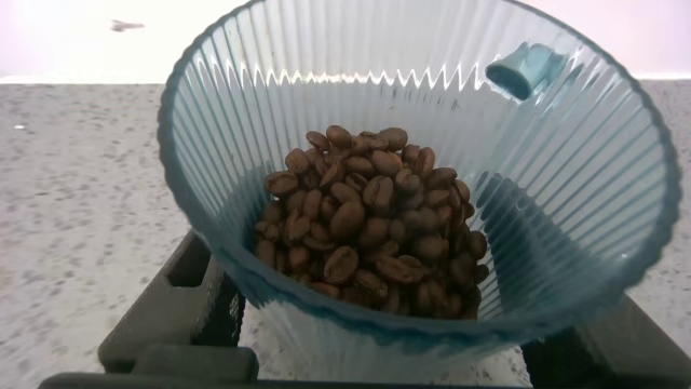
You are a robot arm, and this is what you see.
From this vantage point, how far off is the surface at x=539, y=88? Reply in plain English.
The surface at x=539, y=88 appears at a camera distance of 4.4 inches.
Work out how far the surface at x=539, y=88 is from the surface at x=192, y=278. Reply in plain English.
The segment joining the surface at x=539, y=88 and the surface at x=192, y=278 has a length of 4.6 inches.
Say the depth of the surface at x=685, y=249. Reply in plain English.
The surface at x=685, y=249 has a depth from the camera of 7.8 inches.
For my depth test, please say which of the surface at x=685, y=284 and the surface at x=192, y=278 is the farther object. Reply in plain English.
Depth comparison of the surface at x=685, y=284 and the surface at x=192, y=278: the farther is the surface at x=685, y=284.
Report the point-to-point distance between the surface at x=685, y=284 and the surface at x=58, y=119. Reply in plain English.
The surface at x=685, y=284 and the surface at x=58, y=119 are 15.0 inches apart.
Please tell me the depth of the surface at x=171, y=29 as seen from the camera. Reply in plain English.
Along the camera's viewing axis, the surface at x=171, y=29 is 8.6 inches out.
Tell which is farther away: the surface at x=71, y=364 or the surface at x=58, y=119. Reply in plain English.
Seen from the camera, of the surface at x=71, y=364 and the surface at x=58, y=119 the further one is the surface at x=58, y=119.
